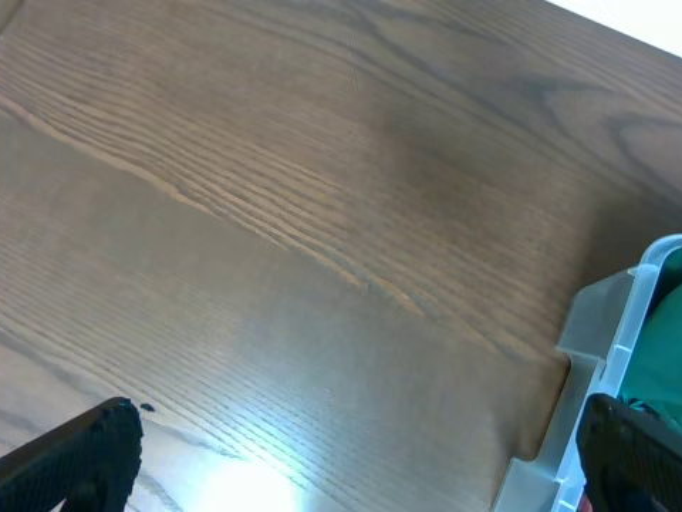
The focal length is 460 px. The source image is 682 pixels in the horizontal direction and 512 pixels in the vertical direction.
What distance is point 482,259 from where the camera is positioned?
43.4 cm

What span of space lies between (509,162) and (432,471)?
29.8 centimetres

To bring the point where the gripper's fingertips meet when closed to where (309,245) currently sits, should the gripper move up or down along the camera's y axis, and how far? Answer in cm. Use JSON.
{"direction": "up", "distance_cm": 4.4}

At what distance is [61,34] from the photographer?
1.607 feet

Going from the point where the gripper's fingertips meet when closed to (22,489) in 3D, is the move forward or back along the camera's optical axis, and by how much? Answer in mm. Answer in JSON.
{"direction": "back", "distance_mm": 28}

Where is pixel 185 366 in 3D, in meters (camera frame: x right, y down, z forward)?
(-0.143, 0.102, 0.427)

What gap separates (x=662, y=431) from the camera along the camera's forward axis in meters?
0.072

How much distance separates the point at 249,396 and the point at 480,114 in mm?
352

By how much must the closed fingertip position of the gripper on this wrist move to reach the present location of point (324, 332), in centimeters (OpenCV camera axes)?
(-1.6, 3.6, 33.3)

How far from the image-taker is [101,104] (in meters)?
0.475

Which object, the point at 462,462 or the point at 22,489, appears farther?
the point at 462,462

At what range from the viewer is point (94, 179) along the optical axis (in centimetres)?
46.1

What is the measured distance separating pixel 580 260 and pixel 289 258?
0.276 meters

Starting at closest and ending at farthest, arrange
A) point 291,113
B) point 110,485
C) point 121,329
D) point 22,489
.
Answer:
point 22,489 < point 110,485 < point 121,329 < point 291,113

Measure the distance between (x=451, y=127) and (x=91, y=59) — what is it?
380 millimetres

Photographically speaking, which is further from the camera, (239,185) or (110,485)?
(239,185)

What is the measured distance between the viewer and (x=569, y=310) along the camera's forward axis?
42.4 cm

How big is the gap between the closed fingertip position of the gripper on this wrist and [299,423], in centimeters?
34.2

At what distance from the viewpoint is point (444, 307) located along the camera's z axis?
1.404ft

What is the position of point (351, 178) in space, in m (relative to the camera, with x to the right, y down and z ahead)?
(0.011, -0.076, 0.452)

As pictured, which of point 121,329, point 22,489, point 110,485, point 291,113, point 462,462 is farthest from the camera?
point 291,113

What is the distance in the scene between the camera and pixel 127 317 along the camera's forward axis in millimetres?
436

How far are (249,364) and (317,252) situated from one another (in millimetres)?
121

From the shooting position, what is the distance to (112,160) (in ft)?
1.522

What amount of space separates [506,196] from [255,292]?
0.258 m

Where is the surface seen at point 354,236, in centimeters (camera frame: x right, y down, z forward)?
(1.3, -1.8, 44.2)

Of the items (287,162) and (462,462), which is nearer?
(462,462)
